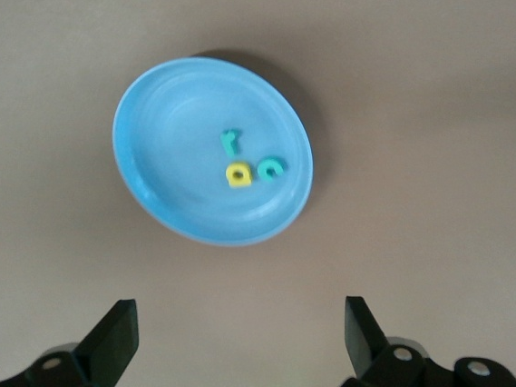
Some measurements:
Input: I'd like to know the width of the blue plate. Measure in m.
Output: 0.195 m
